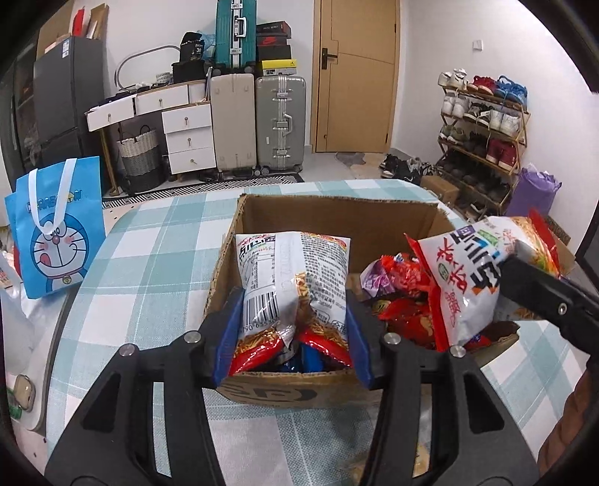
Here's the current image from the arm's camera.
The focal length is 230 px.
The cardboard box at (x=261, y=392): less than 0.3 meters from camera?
yes
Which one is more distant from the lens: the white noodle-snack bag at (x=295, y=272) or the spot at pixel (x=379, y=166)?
the spot at pixel (x=379, y=166)
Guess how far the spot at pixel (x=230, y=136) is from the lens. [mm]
2076 millimeters
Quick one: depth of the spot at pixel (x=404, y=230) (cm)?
27.7 centimeters
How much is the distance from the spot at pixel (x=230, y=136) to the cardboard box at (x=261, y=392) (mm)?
2301 millimeters
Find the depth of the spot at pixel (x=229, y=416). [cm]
17.6 centimeters
